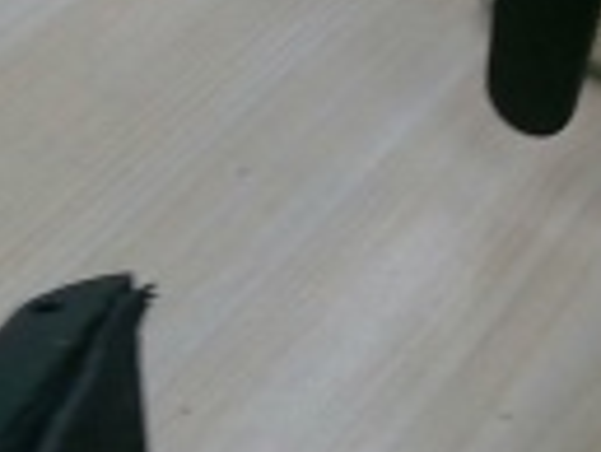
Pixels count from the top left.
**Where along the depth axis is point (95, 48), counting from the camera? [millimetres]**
211 millimetres.

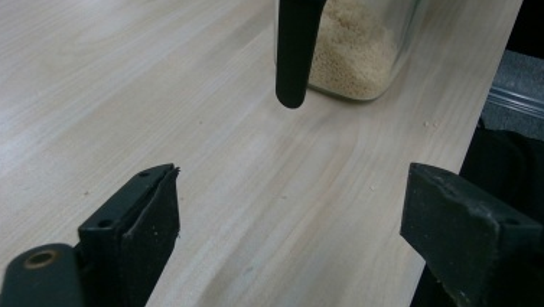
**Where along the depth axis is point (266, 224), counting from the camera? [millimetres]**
141 millimetres.

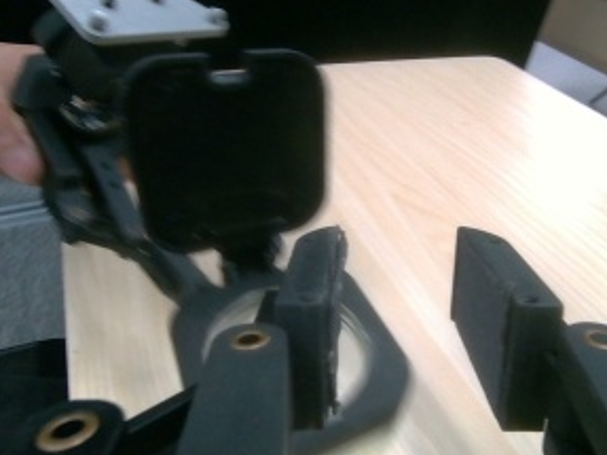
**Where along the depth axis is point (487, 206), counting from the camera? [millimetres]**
378 millimetres.

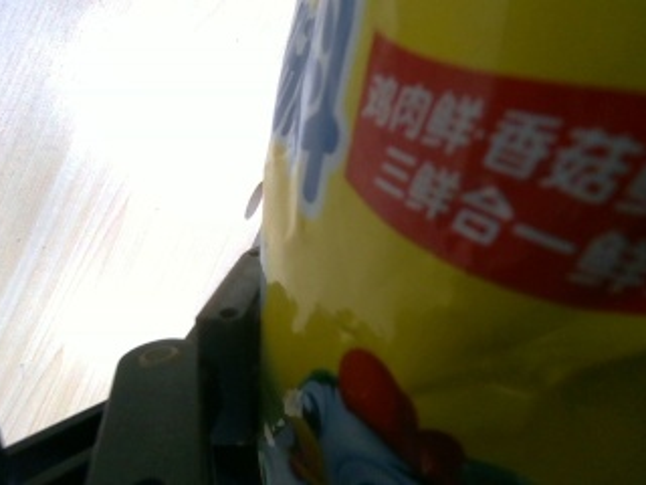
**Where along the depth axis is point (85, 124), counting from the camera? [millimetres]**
201 millimetres.

